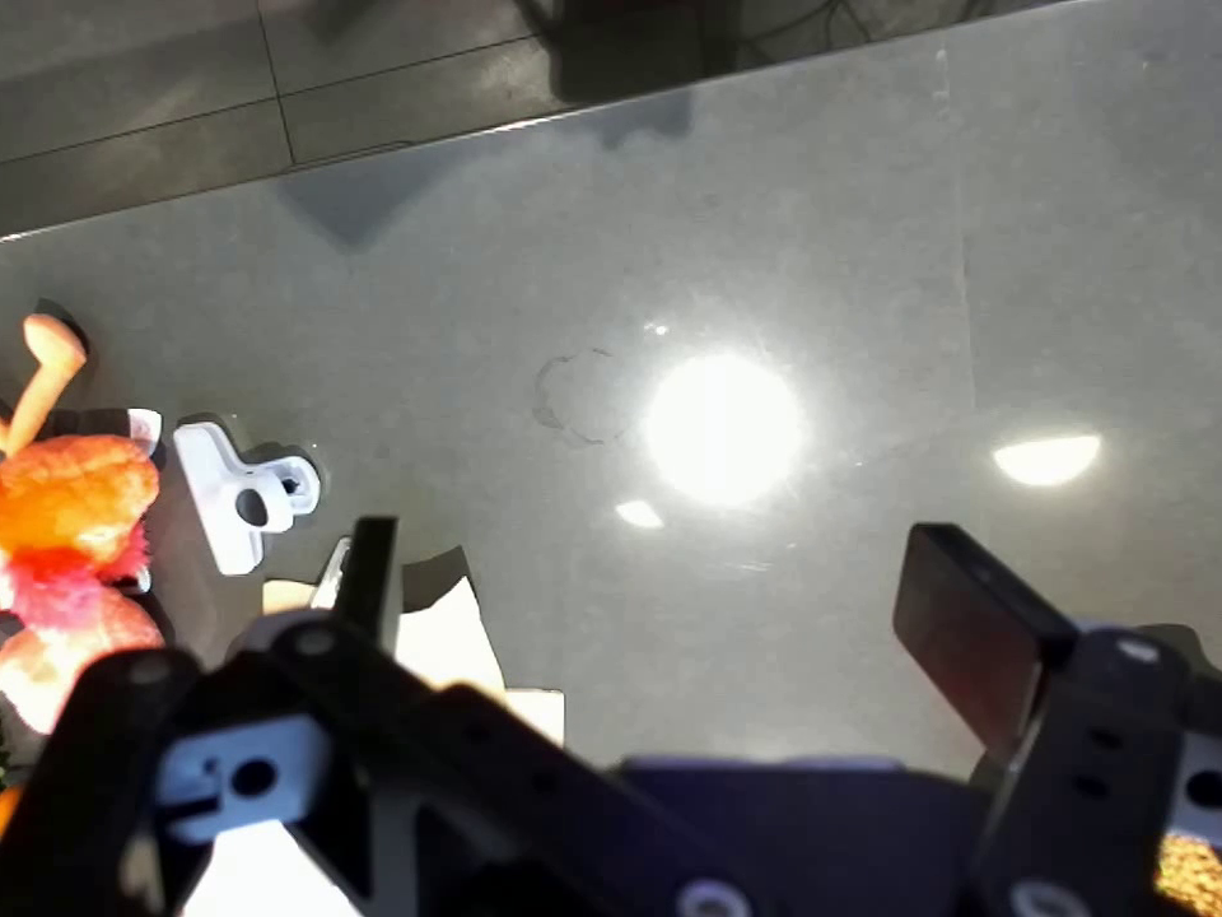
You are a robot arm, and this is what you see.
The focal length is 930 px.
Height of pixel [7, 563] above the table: 75 mm
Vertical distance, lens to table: 487 mm
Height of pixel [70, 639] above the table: 67 mm
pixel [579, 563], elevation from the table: 0 mm
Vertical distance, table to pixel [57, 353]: 26 mm
